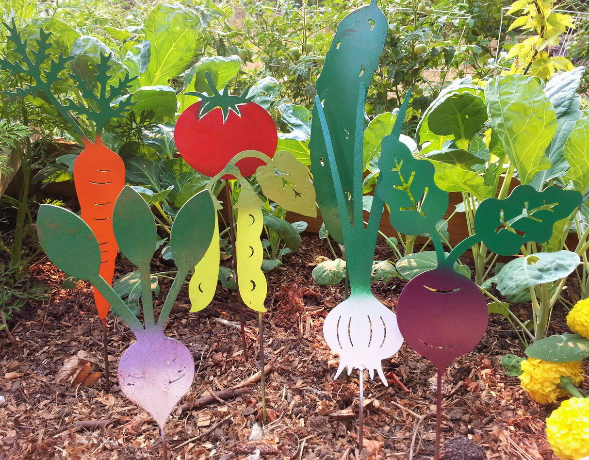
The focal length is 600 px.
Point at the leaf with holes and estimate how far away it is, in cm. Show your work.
Position in the image: (522, 217)
Edge pixels: (478, 234), (581, 195)
Size in the image = √((581 − 478)² + (234 − 195)²) = 110 px
True size ≈ 10.6 cm
Depth = focal length × true size / size in the image = 600 × 10.6 / 110 = 57.8 cm
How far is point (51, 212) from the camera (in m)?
0.573
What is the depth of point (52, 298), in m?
1.001
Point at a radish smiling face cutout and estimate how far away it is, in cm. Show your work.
Position in the image: (156, 373)
Edge pixels: (155, 328), (162, 429)
Size in the image = √((162 − 155)² + (429 − 328)²) = 101 px
True size ≈ 10.5 cm
Depth = focal length × true size / size in the image = 600 × 10.5 / 101 = 62.4 cm
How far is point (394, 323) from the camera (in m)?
0.647
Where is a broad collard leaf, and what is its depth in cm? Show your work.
Position in the image: (565, 120)
Edge pixels: (539, 189), (571, 71)
Size in the image = √((571 − 539)² + (189 − 71)²) = 122 px
True size ≈ 16.9 cm
Depth = focal length × true size / size in the image = 600 × 16.9 / 122 = 83.1 cm
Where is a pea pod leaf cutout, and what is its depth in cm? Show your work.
Position in the image: (250, 248)
Edge pixels: (245, 181), (253, 310)
Size in the image = √((253 − 245)² + (310 − 181)²) = 129 px
True size ≈ 14.8 cm
Depth = focal length × true size / size in the image = 600 × 14.8 / 129 = 68.8 cm
